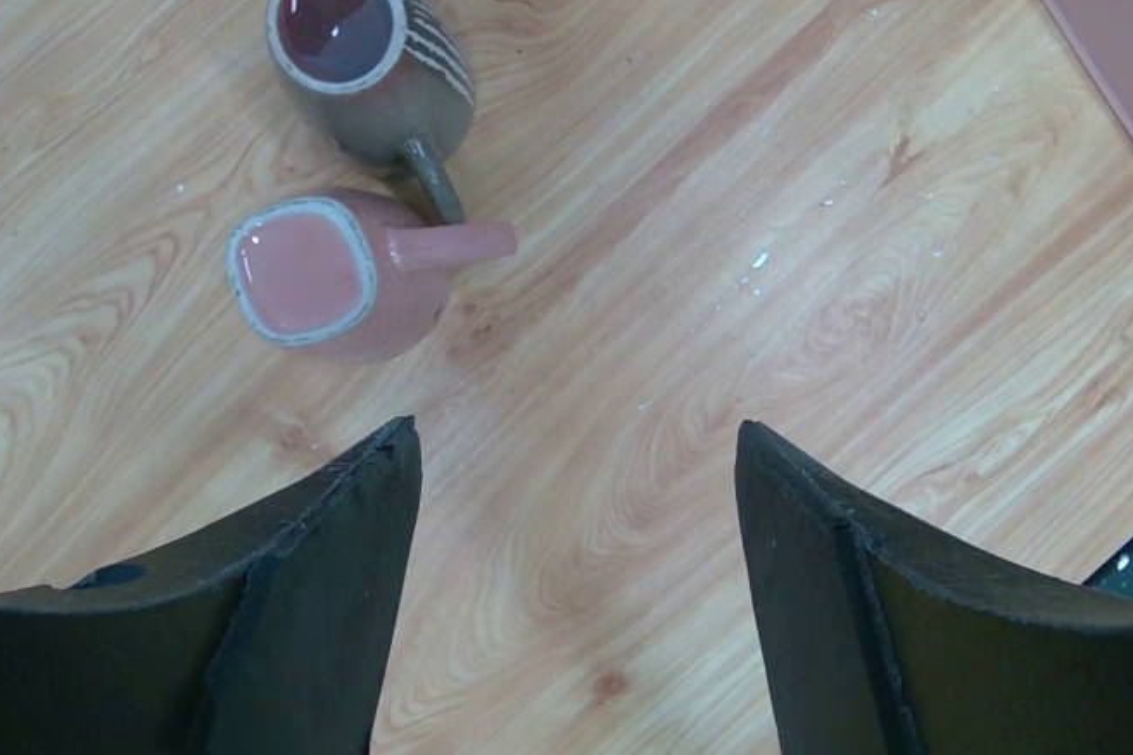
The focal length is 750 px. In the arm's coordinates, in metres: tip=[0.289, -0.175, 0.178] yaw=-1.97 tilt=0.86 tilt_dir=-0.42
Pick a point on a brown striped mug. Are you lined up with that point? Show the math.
Brown striped mug: at (363, 38)
Going straight down, the gripper lands at: (566, 375)
Error right in the picture ≈ -0.063 m
Error up in the picture ≈ 0.106 m
Picture right, in the arm's axes = (cos(yaw), sin(yaw)) = (cos(-1.97), sin(-1.97)) = (-0.389, -0.921)
Picture up, in the arm's axes = (-sin(yaw), cos(yaw)) = (0.921, -0.389)
Move = error right × picture right + error up × picture up = -0.063 × (-0.389, -0.921) + 0.106 × (0.921, -0.389) = (0.122, 0.017) m
Goal = tip + move = (0.289, -0.175) + (0.122, 0.017) = (0.411, -0.158) m
Length of the move = √(0.122² + 0.017²) = 0.123 m
Lined up (within 0.02 m)? 0.123 ≥ 0.02, so no
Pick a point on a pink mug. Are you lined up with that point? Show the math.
Pink mug: at (322, 277)
Going straight down, the gripper lands at: (566, 375)
Error right in the picture ≈ -0.074 m
Error up in the picture ≈ 0.035 m
Picture right, in the arm's axes = (cos(yaw), sin(yaw)) = (cos(-1.97), sin(-1.97)) = (-0.389, -0.921)
Picture up, in the arm's axes = (-sin(yaw), cos(yaw)) = (0.921, -0.389)
Move = error right × picture right + error up × picture up = -0.074 × (-0.389, -0.921) + 0.035 × (0.921, -0.389) = (0.061, 0.055) m
Goal = tip + move = (0.289, -0.175) + (0.061, 0.055) = (0.350, -0.120) m
Length of the move = √(0.061² + 0.055²) = 0.082 m
Lined up (within 0.02 m)? 0.082 ≥ 0.02, so no
